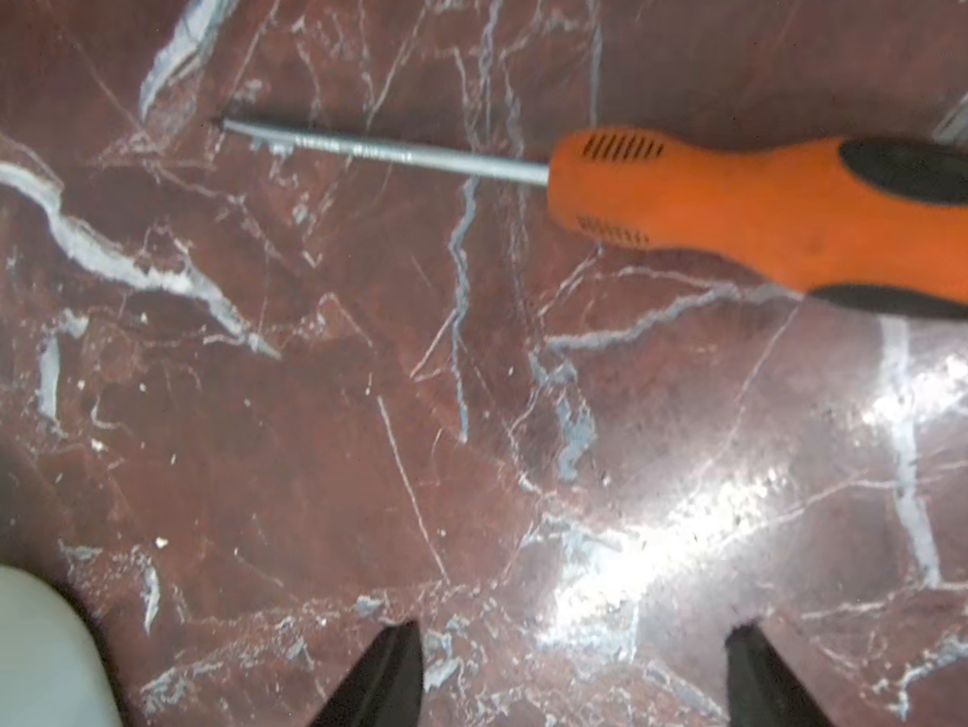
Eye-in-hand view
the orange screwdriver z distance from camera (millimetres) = 95
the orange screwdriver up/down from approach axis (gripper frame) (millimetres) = up 58
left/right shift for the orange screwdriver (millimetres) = right 56
